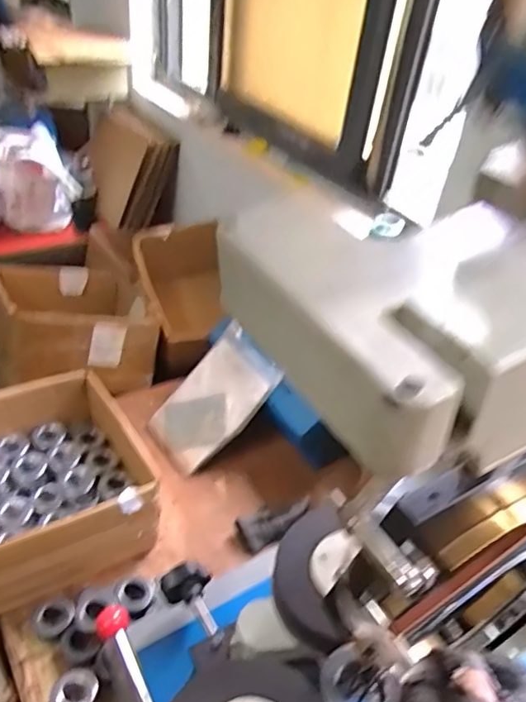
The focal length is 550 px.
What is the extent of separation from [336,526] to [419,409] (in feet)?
1.222

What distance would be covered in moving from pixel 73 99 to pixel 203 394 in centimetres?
126.7

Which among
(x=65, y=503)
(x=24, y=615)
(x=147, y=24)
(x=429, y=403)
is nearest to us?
(x=429, y=403)

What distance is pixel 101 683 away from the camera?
0.707 meters

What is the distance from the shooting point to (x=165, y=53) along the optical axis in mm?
1932

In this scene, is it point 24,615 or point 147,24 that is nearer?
point 24,615

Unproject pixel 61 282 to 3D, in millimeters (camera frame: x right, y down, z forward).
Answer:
(-493, -150, 1344)

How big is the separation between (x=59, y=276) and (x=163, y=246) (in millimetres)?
279

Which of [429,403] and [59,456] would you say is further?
[59,456]

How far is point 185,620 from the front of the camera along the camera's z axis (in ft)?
2.052

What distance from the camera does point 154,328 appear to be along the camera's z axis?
122.6cm

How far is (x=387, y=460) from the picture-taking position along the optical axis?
0.154 metres

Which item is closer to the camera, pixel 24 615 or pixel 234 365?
pixel 24 615

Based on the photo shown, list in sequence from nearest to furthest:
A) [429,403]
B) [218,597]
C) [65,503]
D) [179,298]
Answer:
[429,403], [218,597], [65,503], [179,298]

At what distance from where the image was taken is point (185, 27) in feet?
6.402

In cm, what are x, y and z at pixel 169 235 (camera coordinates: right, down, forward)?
(-24.5, -27.5, 144.9)

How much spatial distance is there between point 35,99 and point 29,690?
185.2cm

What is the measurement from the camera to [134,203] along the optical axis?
1.797 meters

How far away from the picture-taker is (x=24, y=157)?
1.702 metres

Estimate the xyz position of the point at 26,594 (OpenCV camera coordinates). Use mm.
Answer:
(-368, 380, 783)

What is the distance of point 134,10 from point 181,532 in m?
1.556

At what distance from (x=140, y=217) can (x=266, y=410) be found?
100.9 cm

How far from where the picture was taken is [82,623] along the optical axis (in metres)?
0.742
